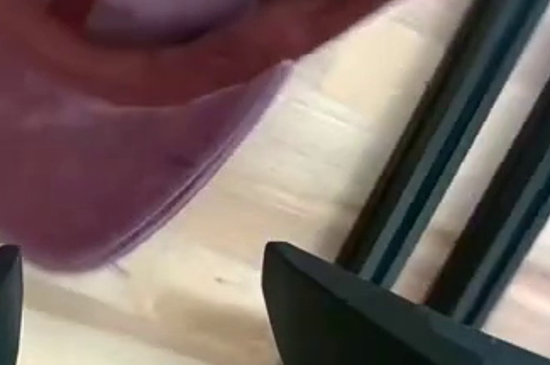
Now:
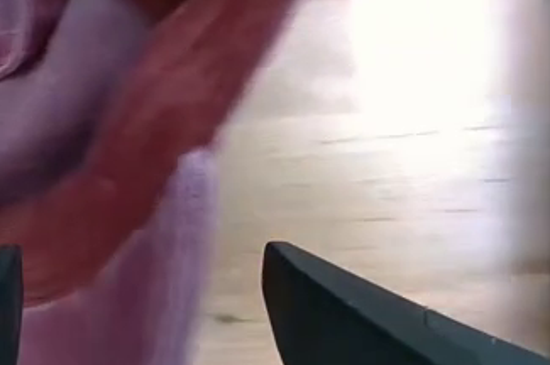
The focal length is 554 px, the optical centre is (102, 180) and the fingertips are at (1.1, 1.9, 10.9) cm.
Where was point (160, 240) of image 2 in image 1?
[249, 93]
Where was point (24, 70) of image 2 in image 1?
out of view
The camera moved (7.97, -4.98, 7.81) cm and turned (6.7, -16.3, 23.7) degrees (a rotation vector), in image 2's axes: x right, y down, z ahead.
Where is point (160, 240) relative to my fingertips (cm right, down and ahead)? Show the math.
Match in image 1: (249, 93)
Lens distortion: small
With the camera's turn undone = (249, 93) rotated by (-6.7, 16.3, -23.7) degrees = (386, 60)
Shift in x = 386 − 160 = 226 px
Pixels from centre = 386 − 102 = 284 px
Depth = (focal length × move right − pixels from centre × move ahead) ÷ shift = (554 × 7.97 − 284 × 7.81) ÷ 226 = (4415.38 − 2218.04) ÷ 226 = 2197.34 ÷ 226 = 9.7 cm
Right of the camera = (x − centre x) × depth ÷ focal length = (160 − 102) × 9.7 ÷ 554 = 1.0 cm
Down from the camera = (y − centre y) × depth ÷ focal length = (240 − 180) × 9.7 ÷ 554 = 1.1 cm
Offset = (right, down, depth) − fingertips = (1.0, 1.1, 9.7) − (1.1, 1.9, 10.9) = (-0.1, -0.8, -1.2) cm
Is that point where the fingertips would close? maybe
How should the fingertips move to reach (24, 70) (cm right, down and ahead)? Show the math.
Match in image 1: out of view, so can't triangulate
Estimated depth ≈ 14.0 cm
Right of the camera = (x − centre x) × depth ÷ focal length = (24 − 102) × 14.0 ÷ 554 = -2.0 cm
Down from the camera = (y − centre y) × depth ÷ focal length = (70 − 180) × 14.0 ÷ 554 = -2.8 cm
Offset = (right, down, depth) − fingertips = (-2.0, -2.8, 14.0) − (1.1, 1.9, 10.9) = (-3.1, -4.7, 3.1) cm
Is that point where the fingertips would close? no
